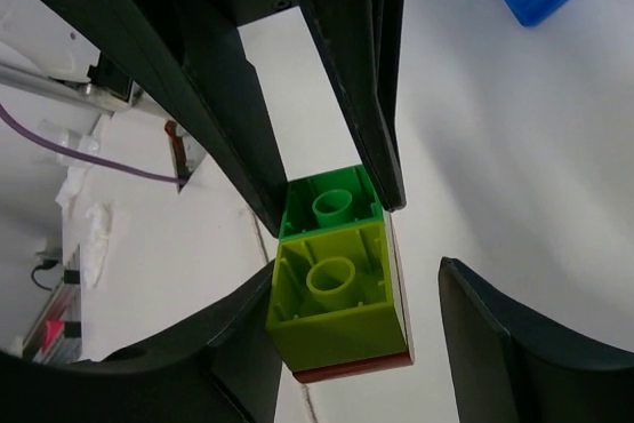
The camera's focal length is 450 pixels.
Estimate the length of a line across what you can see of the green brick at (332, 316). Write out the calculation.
Real span ≈ 3.6 cm
Endpoints: (317, 234), (341, 362)
Apparent span = sqrt((341 - 317)^2 + (362 - 234)^2) = 130 px
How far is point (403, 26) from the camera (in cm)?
37.6
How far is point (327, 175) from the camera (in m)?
0.155
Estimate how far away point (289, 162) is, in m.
0.453
